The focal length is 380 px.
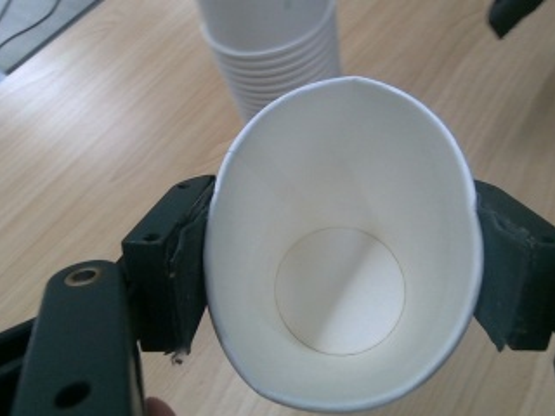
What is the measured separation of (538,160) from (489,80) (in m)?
0.076

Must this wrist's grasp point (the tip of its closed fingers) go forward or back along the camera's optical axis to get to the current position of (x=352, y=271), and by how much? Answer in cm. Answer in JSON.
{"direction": "forward", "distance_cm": 2.3}

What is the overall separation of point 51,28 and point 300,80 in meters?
1.622

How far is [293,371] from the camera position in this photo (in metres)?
0.092

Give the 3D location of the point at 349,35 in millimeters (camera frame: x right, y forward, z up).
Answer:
(63, 323, 150)

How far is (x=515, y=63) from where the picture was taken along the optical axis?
268mm

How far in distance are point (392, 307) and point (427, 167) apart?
0.159ft

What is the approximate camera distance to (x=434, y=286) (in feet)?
0.328

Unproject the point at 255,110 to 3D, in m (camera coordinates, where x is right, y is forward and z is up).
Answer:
(-0.012, 0.222, 0.057)

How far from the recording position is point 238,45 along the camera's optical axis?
0.185 metres

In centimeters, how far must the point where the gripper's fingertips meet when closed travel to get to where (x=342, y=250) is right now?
3.3

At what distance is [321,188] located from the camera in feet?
0.420

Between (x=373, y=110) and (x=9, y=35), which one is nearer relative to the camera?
(x=373, y=110)

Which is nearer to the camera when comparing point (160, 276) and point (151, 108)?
point (160, 276)

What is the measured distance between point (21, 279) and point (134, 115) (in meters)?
0.151

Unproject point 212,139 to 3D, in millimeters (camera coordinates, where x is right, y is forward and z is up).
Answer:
(-50, 298, 53)

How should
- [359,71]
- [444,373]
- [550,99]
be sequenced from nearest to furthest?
[444,373], [550,99], [359,71]

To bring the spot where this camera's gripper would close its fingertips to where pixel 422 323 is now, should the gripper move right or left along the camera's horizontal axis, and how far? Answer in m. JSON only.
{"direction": "right", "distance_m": 0.019}

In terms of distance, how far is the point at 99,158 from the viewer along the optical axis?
314 mm

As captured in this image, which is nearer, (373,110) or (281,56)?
(373,110)

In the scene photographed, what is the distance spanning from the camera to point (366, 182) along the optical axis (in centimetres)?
12.3

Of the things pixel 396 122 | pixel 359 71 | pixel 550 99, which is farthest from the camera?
pixel 359 71

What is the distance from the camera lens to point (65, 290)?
70mm

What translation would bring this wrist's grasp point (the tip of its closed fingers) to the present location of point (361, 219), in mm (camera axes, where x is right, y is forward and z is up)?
(12, 27, -2)

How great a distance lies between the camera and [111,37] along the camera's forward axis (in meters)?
0.395

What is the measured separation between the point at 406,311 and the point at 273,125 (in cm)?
6.9

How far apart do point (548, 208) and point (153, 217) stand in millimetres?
227
